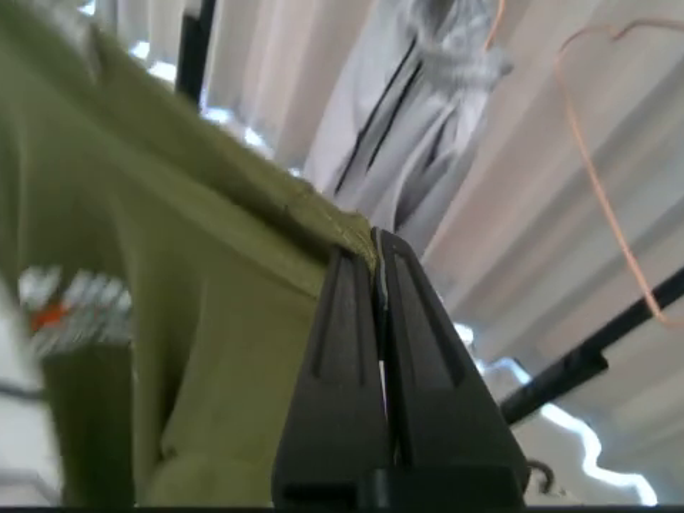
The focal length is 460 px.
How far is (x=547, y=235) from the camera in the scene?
1.156 metres

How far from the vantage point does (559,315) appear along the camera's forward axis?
1.219 meters

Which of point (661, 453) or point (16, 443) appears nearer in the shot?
point (16, 443)

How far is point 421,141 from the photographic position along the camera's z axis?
37.6 cm

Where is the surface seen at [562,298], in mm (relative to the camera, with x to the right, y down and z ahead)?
(551, 105, 1164)

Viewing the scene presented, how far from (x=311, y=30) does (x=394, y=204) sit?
113.4cm

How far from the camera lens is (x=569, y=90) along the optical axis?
1.015 meters

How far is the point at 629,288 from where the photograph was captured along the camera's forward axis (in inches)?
43.46

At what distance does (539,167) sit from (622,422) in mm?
743

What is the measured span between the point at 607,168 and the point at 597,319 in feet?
1.308

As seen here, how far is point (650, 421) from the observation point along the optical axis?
1.206m

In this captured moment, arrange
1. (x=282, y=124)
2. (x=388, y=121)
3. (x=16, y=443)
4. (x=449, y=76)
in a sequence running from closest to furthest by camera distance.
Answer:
(x=449, y=76) → (x=388, y=121) → (x=16, y=443) → (x=282, y=124)

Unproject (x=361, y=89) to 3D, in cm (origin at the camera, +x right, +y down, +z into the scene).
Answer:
(2.5, -22.2, 61.0)

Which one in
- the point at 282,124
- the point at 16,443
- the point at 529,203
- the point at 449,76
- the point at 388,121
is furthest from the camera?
the point at 282,124

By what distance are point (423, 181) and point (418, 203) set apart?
0.019 m

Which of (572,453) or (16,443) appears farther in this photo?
(572,453)

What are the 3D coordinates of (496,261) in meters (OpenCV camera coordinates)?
(0.419, 0.013, 1.262)

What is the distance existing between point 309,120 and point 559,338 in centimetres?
101.2

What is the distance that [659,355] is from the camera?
3.703 ft

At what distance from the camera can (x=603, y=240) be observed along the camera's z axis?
106.9 centimetres

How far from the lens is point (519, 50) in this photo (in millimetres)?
1044

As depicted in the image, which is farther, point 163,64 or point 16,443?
point 163,64

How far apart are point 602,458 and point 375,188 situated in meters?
1.284
